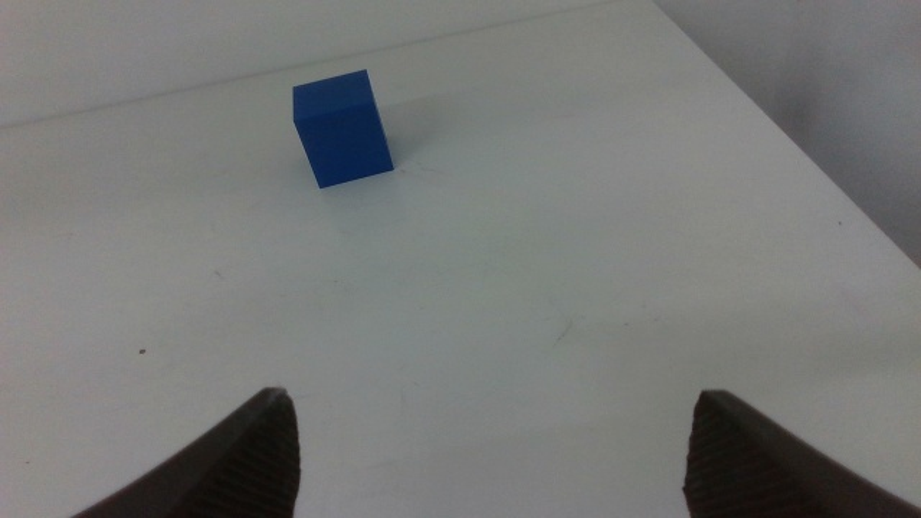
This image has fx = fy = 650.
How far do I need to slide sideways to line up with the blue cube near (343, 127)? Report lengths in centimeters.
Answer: left 8.1 cm
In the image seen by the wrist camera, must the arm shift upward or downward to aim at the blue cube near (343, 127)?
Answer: up
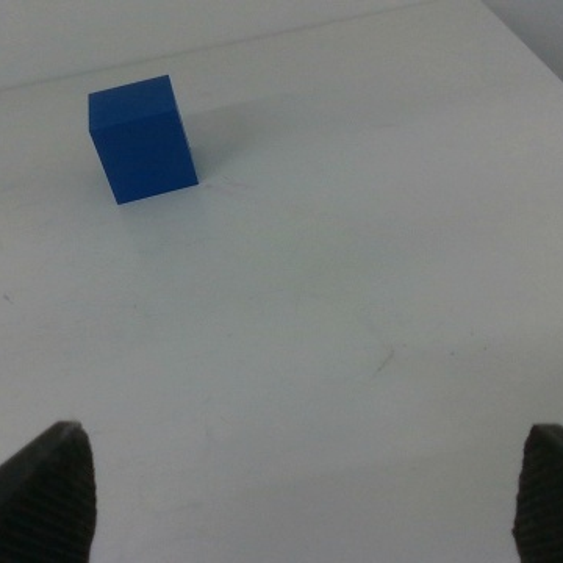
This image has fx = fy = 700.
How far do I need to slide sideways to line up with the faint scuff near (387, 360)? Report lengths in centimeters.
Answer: right 4.3 cm
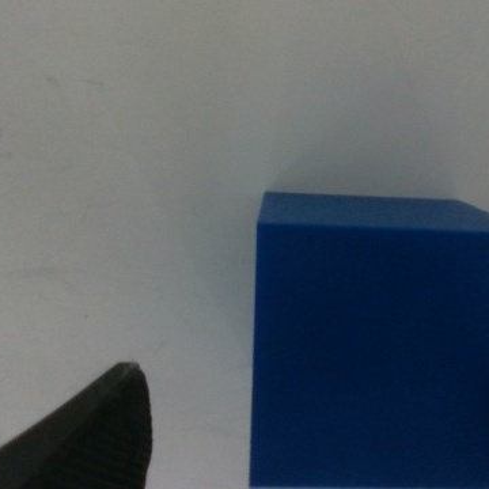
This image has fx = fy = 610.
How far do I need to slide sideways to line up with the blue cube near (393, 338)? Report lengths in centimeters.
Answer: right 1.1 cm
